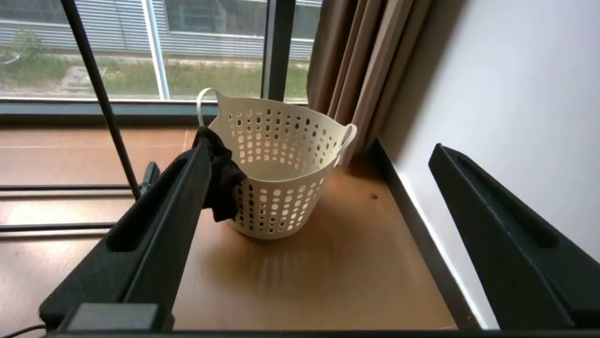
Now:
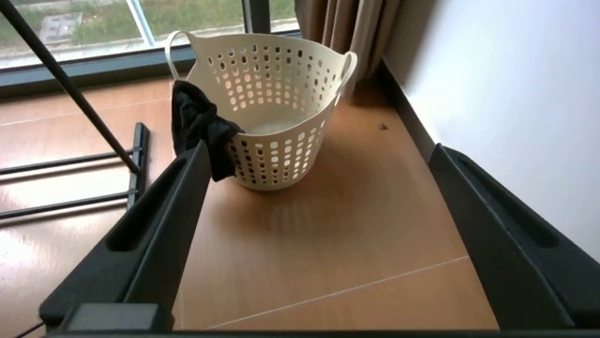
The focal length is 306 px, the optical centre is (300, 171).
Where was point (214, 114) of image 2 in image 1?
[228, 158]
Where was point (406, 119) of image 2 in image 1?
[395, 192]
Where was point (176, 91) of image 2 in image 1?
[200, 135]
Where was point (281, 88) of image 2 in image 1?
[287, 149]
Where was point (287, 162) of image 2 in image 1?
[285, 212]
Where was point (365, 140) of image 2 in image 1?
[357, 206]
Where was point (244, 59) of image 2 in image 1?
[258, 120]
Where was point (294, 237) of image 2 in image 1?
[281, 288]
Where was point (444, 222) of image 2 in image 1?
[427, 291]
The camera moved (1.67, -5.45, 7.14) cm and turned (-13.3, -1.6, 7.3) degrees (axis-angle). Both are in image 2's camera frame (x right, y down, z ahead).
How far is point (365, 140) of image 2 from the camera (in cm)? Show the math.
In image 1: (357, 206)
Lens distortion: small
Without the rotation = (357, 206) rotated by (13.3, 1.6, -7.3) degrees = (366, 127)
Shift in y = 127 - 140 = -13 px
Pixels from centre = 127 - 171 = -44 px
Depth = (focal length * move down - pixels from centre * move ahead) / shift = (306 * (-5.45) - (-44) * 7.14) / (-13) = (-1667.7 - (-314.16)) / (-13) = -1353.54 / (-13) = 104.1 cm
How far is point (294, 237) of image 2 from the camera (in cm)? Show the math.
In image 1: (281, 288)
Lens distortion: small
Without the rotation = (281, 288) rotated by (13.3, 1.6, -7.3) degrees = (300, 213)
Shift in y = 213 - 237 = -24 px
Pixels from centre = 213 - 171 = 42 px
Depth = (focal length * move down - pixels from centre * move ahead) / shift = (306 * (-5.45) - 42 * 7.14) / (-24) = (-1667.7 - 299.88) / (-24) = -1967.58 / (-24) = 82.0 cm
